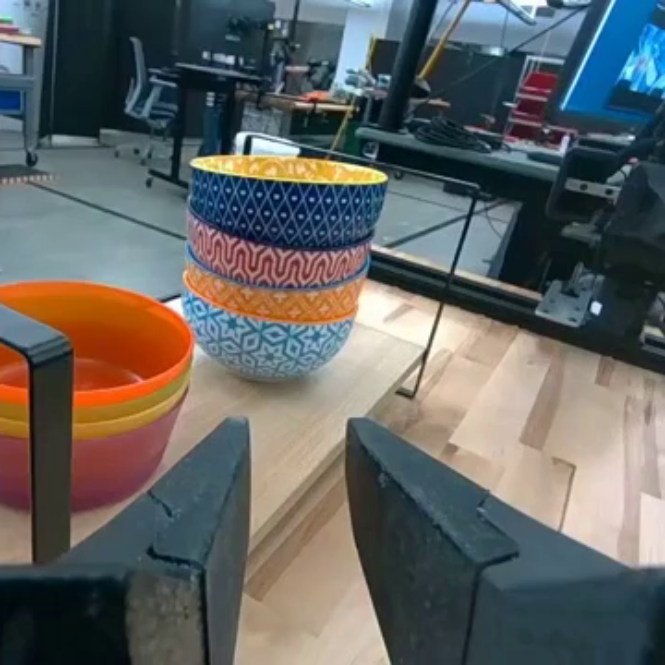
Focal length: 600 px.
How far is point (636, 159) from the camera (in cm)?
51.3
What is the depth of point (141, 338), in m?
0.322
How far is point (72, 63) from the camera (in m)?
5.286
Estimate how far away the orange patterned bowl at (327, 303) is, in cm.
37.5
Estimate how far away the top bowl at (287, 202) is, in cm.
35.4
